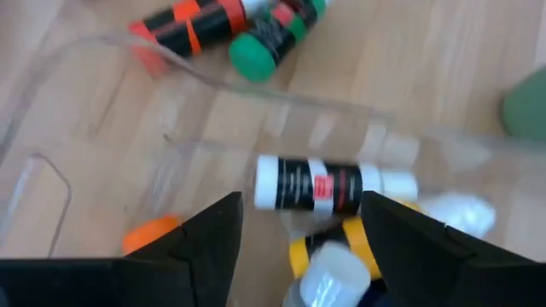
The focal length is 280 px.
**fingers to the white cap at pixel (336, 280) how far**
37 millimetres

